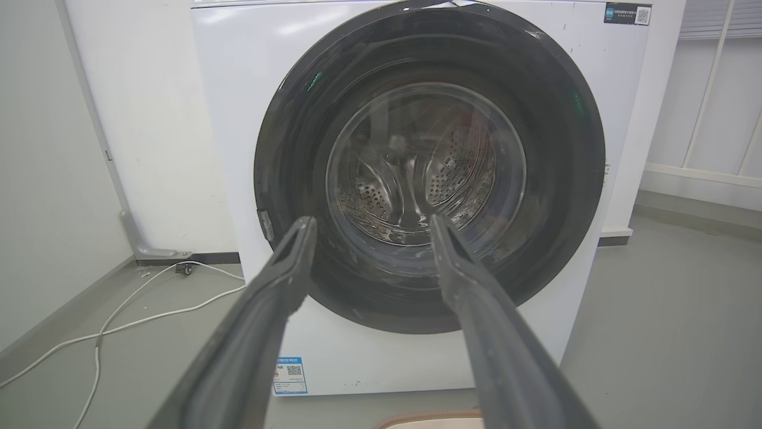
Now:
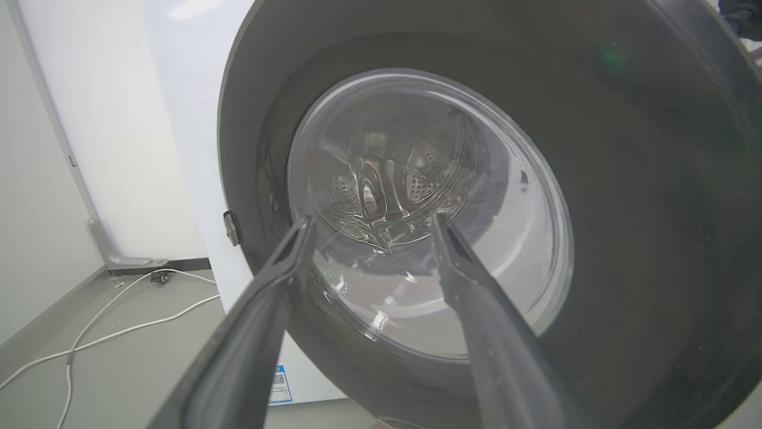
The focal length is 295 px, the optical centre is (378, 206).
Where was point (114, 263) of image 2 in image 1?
[141, 253]
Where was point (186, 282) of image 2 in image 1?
[208, 275]
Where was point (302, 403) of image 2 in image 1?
[317, 396]
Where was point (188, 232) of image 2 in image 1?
[212, 227]
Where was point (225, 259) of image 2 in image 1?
[253, 251]
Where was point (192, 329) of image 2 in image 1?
[213, 319]
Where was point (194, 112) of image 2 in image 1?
[233, 113]
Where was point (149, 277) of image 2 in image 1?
[174, 269]
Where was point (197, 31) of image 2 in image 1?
[239, 38]
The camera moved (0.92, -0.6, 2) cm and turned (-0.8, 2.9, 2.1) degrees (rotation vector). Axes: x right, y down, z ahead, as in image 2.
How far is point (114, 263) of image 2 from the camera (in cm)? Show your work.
In image 1: (141, 253)
Lens distortion: too large to triangulate
Depth by eye ~ 103.1 cm
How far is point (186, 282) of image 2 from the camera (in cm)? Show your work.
In image 1: (208, 275)
Lens distortion: small
Corrected for the turn = (208, 275) rotated by (0.8, -2.9, -2.1) degrees = (191, 279)
Shift in x = 191 - 186 = 5 px, too small to triangulate
Depth by eye ~ 104.3 cm
